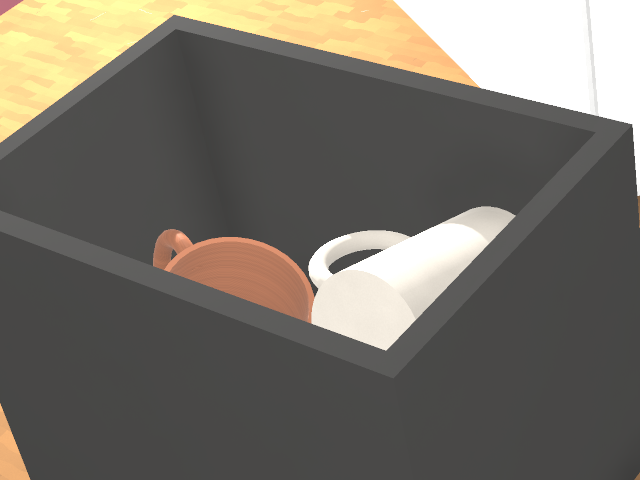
Operator: Of the spot at 73,48 and the spot at 292,334, which has the smaller depth? Use a full sentence.
Robot: Between the spot at 73,48 and the spot at 292,334, the one closer to the camera is the spot at 292,334.
Operator: Which of the spot at 298,54 and the spot at 507,422 is at the front, depth-wise? Use a full sentence.
Robot: For the spot at 298,54 versus the spot at 507,422, closer to the camera is the spot at 507,422.
Operator: Does the spot at 71,445 lie farther from the camera than the spot at 285,471?
Robot: Yep.
Operator: What's the distance to the spot at 295,249 from the camera position? Use a full sentence.
Robot: Relative to the camera, the spot at 295,249 sits at a depth of 985 millimeters.
